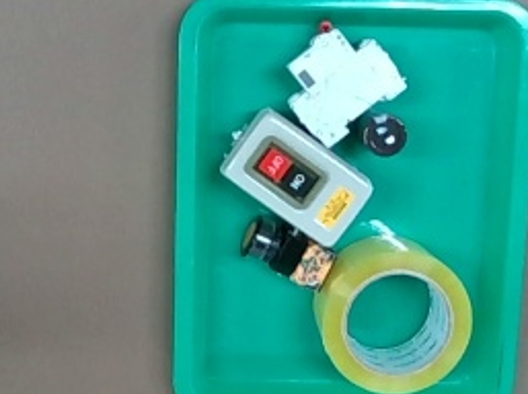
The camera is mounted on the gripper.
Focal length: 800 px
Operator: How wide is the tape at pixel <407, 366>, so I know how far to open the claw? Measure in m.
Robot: Looks like 0.11 metres.
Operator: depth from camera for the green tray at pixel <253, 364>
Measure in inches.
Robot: Approximately 25 inches.
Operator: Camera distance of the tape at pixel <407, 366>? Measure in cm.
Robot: Roughly 60 centimetres.
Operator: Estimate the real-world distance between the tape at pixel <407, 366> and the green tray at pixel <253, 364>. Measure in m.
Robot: Close to 0.12 metres.
